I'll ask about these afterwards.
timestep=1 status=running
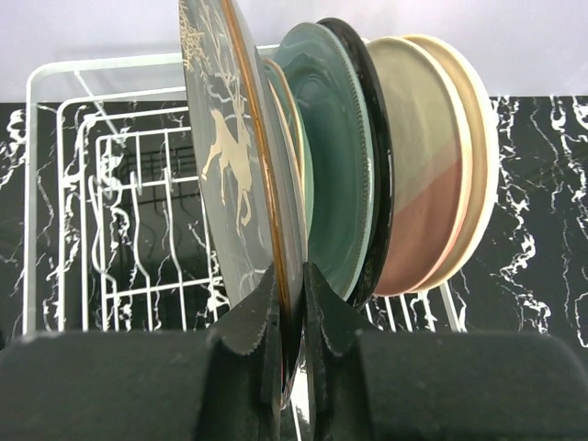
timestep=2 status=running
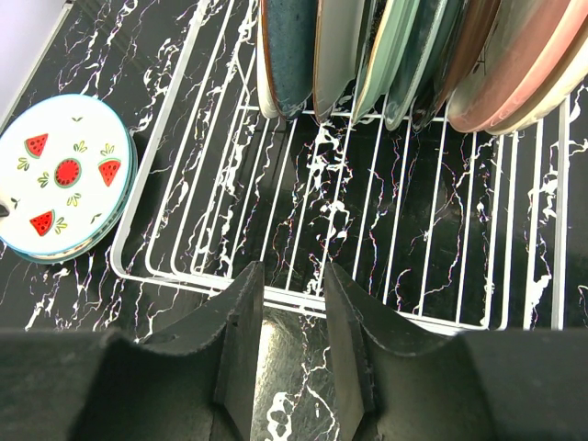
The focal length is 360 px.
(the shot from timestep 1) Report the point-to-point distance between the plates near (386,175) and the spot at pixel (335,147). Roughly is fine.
around 6 centimetres
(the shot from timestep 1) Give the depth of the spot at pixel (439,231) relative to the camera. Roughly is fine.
around 24 centimetres
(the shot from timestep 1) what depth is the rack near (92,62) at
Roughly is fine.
around 32 centimetres
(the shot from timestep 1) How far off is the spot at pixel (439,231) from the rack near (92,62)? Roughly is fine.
around 33 centimetres
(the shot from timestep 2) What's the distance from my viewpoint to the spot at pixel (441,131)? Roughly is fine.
around 37 centimetres
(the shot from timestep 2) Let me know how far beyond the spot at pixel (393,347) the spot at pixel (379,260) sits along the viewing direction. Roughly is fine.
around 28 centimetres
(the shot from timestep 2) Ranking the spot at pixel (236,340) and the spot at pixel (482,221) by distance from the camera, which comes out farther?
the spot at pixel (482,221)
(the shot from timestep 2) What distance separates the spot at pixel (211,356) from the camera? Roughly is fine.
around 6 centimetres
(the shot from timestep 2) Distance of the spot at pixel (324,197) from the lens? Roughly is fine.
around 38 centimetres
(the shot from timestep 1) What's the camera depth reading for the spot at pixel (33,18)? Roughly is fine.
around 31 centimetres
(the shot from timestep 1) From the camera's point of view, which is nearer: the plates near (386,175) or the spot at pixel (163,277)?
the plates near (386,175)
